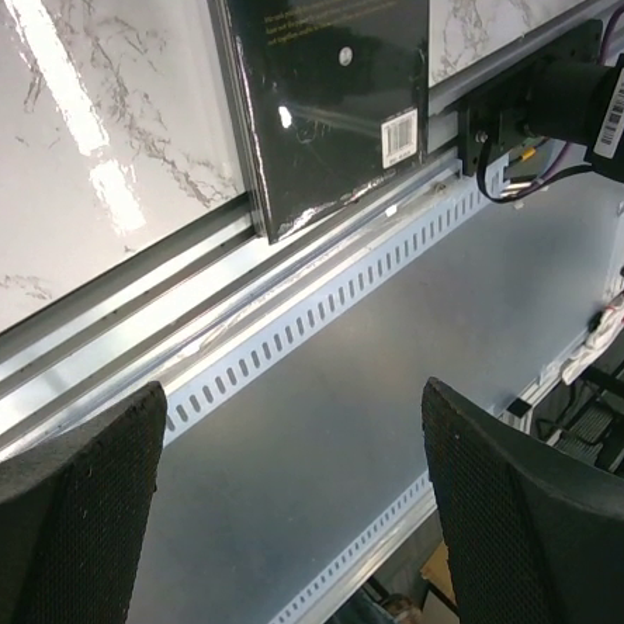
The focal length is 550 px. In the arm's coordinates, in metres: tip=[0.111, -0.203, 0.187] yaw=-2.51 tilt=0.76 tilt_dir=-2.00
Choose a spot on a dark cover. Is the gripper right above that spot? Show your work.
Dark cover: at (323, 52)
Going straight down, the gripper lands at: (59, 209)
Error right in the image ≈ 0.153 m
Error up in the image ≈ 0.062 m
Image right, in the arm's axes = (cos(yaw), sin(yaw)) = (cos(-2.51), sin(-2.51)) = (-0.807, -0.590)
Image up, in the arm's axes = (-sin(yaw), cos(yaw)) = (0.590, -0.807)
Move = error right · image right + error up · image up = 0.153 · (-0.807, -0.590) + 0.062 · (0.590, -0.807) = (-0.087, -0.140) m
New position = tip + move = (0.111, -0.203) + (-0.087, -0.140) = (0.024, -0.343) m
Length of the move = √((-0.087)² + (-0.140)²) = 0.165 m
Lined up (within 0.02 m)? 0.165 ≥ 0.02, so no
